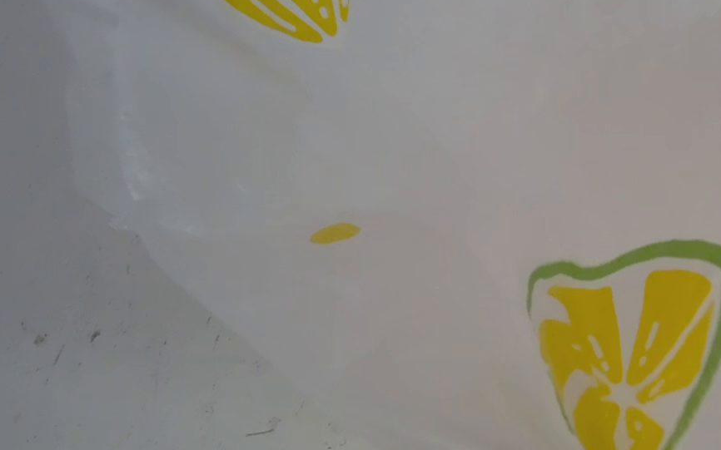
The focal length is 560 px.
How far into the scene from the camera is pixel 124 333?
0.818 ft

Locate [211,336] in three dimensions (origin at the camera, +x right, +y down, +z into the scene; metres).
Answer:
(-0.053, 0.042, 0.248)

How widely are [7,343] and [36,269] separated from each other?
0.03 metres

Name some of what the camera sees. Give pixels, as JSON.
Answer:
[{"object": "bag", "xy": [597, 97]}]

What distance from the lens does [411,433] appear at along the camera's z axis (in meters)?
0.23

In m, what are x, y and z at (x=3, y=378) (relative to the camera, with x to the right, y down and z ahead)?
(-0.114, 0.051, 0.246)

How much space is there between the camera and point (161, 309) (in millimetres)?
252

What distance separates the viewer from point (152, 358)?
24.6 centimetres

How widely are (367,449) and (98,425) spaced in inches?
3.58

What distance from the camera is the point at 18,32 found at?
291 millimetres

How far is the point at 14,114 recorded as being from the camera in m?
0.28

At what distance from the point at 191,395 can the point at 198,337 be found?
0.068ft

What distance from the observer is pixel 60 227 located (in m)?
0.26

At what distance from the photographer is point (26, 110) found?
11.01 inches
